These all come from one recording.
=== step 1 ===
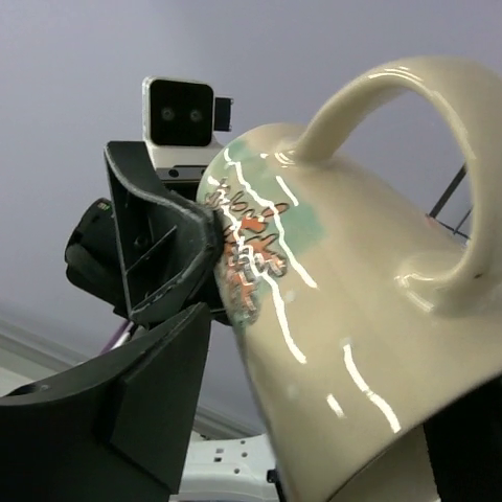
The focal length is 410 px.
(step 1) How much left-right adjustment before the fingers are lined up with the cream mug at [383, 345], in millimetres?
right 18 millimeters

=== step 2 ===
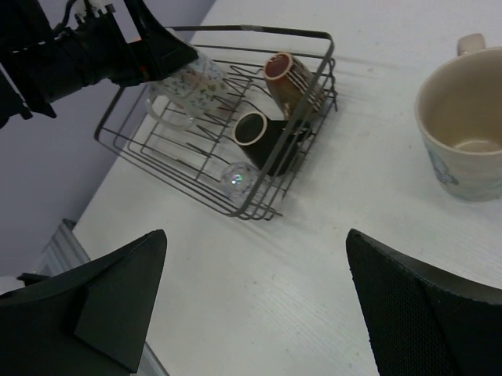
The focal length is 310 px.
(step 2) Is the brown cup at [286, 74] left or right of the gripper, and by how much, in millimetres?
right 37 millimeters

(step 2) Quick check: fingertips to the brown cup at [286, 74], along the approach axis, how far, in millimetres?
around 268 millimeters

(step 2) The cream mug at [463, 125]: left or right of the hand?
right

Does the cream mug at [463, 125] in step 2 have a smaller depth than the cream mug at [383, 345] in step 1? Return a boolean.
false

